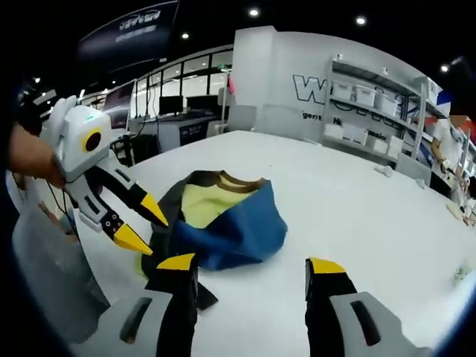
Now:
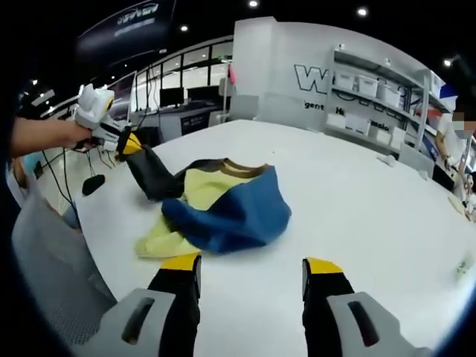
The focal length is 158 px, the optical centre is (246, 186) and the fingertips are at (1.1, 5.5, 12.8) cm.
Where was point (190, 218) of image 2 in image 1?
[187, 236]
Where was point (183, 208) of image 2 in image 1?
[180, 226]
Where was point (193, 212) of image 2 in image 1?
[190, 230]
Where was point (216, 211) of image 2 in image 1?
[212, 229]
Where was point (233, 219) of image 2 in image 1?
[229, 236]
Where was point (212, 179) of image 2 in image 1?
[208, 195]
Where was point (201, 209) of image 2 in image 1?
[198, 227]
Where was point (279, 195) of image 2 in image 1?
[275, 211]
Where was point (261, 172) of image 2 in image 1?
[257, 187]
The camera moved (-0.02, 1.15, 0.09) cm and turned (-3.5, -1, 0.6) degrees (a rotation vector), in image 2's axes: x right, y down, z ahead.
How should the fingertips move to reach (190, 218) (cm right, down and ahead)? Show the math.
Same point in image 1: (187, 236)
Lens distortion: small
With the camera's turn undone = (187, 236) rotated by (3.5, 1, -0.6) degrees = (192, 226)
Shift in y = 226 - 218 = 8 px, too small to triangulate
Estimated depth: about 20.2 cm
Right of the camera: about -7.7 cm
Down from the camera: about 4.4 cm
From the fingertips = (right, down, depth) - fingertips = (-7.7, 4.4, 20.2) - (1.1, 5.5, 12.8) = (-8.8, -1.1, 7.4) cm
Between the fingers? no
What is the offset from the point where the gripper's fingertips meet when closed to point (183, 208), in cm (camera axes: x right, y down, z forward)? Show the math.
Same point in image 1: (180, 226)
Lens distortion: small
With the camera's turn undone = (180, 226) rotated by (3.5, 1, -0.6) degrees = (184, 216)
Shift in y = 216 - 208 = 8 px, too small to triangulate
Estimated depth: about 21.2 cm
Right of the camera: about -9.1 cm
Down from the camera: about 3.2 cm
From the fingertips = (right, down, depth) - fingertips = (-9.1, 3.2, 21.2) - (1.1, 5.5, 12.8) = (-10.2, -2.3, 8.4) cm
Between the fingers? no
